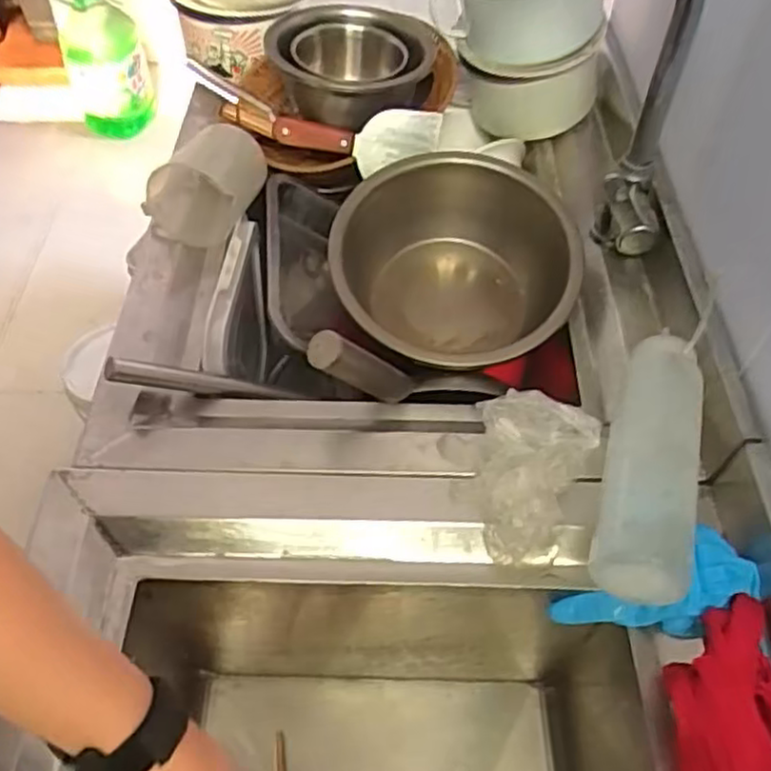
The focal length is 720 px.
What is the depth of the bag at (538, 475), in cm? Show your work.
Edge pixels: (537, 390), (537, 565)
True size ~ 14.0 cm
Size in the image = 565 - 390 = 175 px
Distance from the camera = focal length * true size / size in the image = 720 * 14.0 / 175 = 57.6 cm
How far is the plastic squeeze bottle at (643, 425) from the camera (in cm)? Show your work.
Edge pixels: (712, 285), (684, 595)
True size ~ 24.3 cm
Size in the image = sqrt((712 - 684)**2 + (595 - 285)**2) = 311 px
Distance from the camera = focal length * true size / size in the image = 720 * 24.3 / 311 = 56.3 cm
